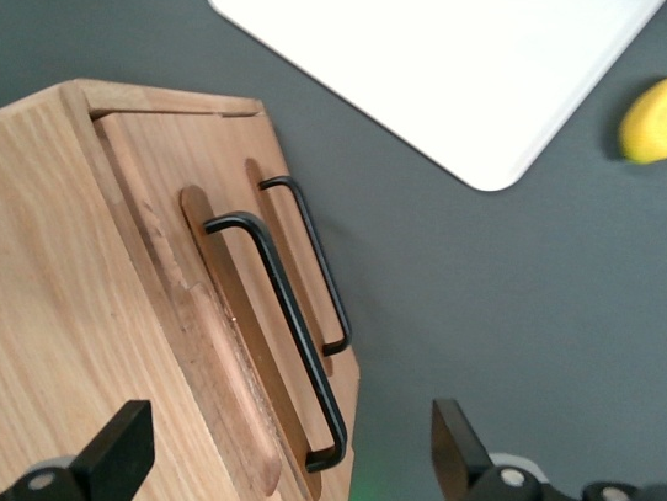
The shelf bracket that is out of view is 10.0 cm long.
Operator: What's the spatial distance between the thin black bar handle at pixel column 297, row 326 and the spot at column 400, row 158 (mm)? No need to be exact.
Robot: 293 millimetres
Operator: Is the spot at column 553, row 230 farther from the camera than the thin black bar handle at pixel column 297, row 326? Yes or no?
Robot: yes
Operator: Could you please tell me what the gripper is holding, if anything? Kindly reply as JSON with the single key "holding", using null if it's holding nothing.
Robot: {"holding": null}
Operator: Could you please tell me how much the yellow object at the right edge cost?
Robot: I can't tell what the yellow object cost from the photo.
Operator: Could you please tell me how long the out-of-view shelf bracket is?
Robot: The shelf bracket is 10.0 cm long.
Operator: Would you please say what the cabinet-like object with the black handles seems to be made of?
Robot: It seems to be made of wood.
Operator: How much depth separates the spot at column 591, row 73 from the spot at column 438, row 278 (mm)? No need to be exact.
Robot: 81 millimetres
